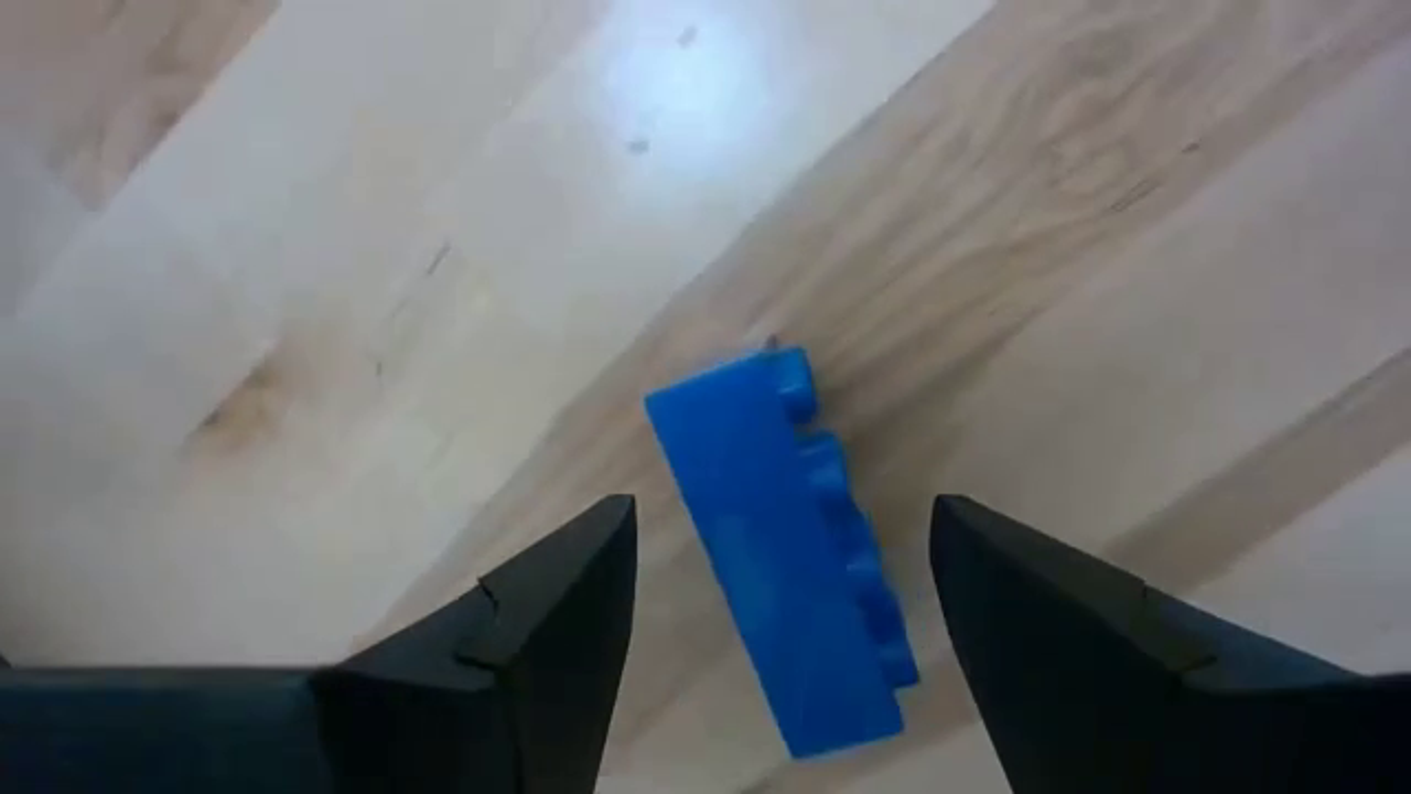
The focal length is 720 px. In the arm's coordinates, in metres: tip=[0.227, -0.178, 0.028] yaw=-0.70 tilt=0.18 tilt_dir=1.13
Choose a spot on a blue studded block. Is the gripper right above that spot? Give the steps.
Blue studded block: pixel (785, 550)
Where the gripper would land: (777, 529)
Offset right in the picture: about 0.001 m
Offset up in the picture: about 0.000 m
Picture right, in the arm's axes = (cos(yaw), sin(yaw)) = (cos(-0.70), sin(-0.70)) = (0.765, -0.644)
Picture up, in the arm's axes = (-sin(yaw), cos(yaw)) = (0.644, 0.765)
Move = offset right * picture right + offset up * picture up = 0.001 * (0.765, -0.644) + 0.000 * (0.644, 0.765) = (0.001, -0.001) m
Target = tip + move = (0.227, -0.178) + (0.001, -0.001) = (0.228, -0.179) m
Length of the move = sqrt(0.001^2 + (-0.001)^2) = 0.001 m
Lined up (within 0.02 m)? 0.001 < 0.02, so yes
